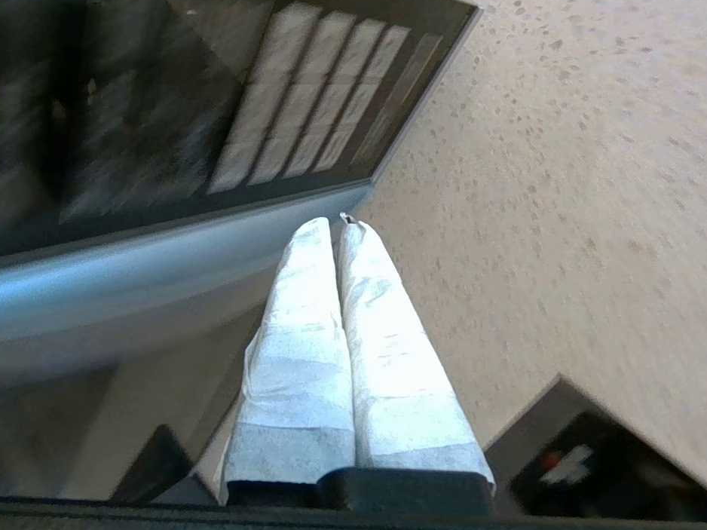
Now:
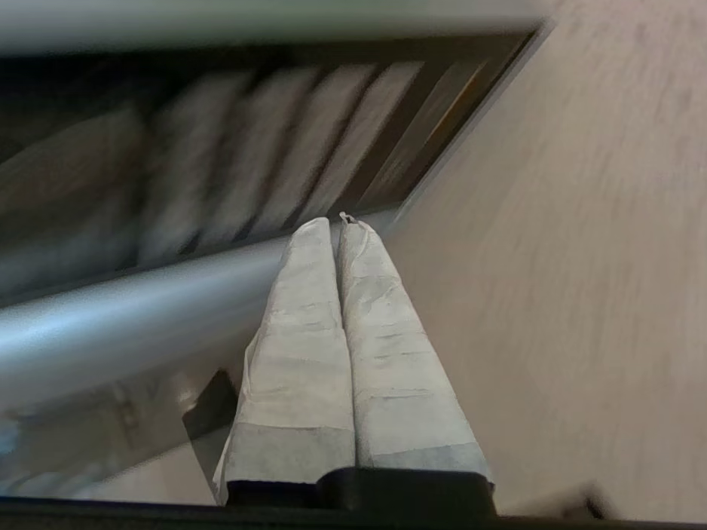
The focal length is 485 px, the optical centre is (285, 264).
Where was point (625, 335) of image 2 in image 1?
[549, 227]
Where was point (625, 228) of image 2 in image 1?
[531, 145]
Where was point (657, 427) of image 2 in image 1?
[589, 293]
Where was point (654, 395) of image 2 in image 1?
[581, 267]
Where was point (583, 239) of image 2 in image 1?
[503, 163]
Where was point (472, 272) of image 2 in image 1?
[422, 219]
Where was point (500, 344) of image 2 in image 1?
[455, 274]
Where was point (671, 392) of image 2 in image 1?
[591, 260]
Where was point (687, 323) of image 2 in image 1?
[588, 201]
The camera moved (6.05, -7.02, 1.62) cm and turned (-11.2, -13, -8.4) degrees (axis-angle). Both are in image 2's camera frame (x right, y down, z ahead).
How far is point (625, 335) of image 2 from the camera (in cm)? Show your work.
Match in image 1: (549, 227)
Lens distortion: small
Corrected for the turn = (549, 227) rotated by (11.2, 13, 8.4) degrees = (738, 171)
Parallax in y = 171 - 335 = -164 px
Pixels from centre = 171 - 264 = -93 px
Depth = (focal length * move down - pixels from centre * move ahead) / parallax = (485 * (-7.02) - (-93) * 1.62) / (-164) = (-3404.7 - (-150.66)) / (-164) = -3254.04 / (-164) = 19.8 cm
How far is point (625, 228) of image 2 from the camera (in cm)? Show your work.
Match in image 1: (531, 145)
Lens distortion: small
Corrected for the turn = (531, 145) rotated by (11.2, 13, 8.4) degrees = (744, 64)
Parallax in y = 64 - 228 = -164 px
Pixels from centre = 64 - 264 = -200 px
Depth = (focal length * move down - pixels from centre * move ahead) / parallax = (485 * (-7.02) - (-200) * 1.62) / (-164) = (-3404.7 - (-324)) / (-164) = -3080.7 / (-164) = 18.8 cm
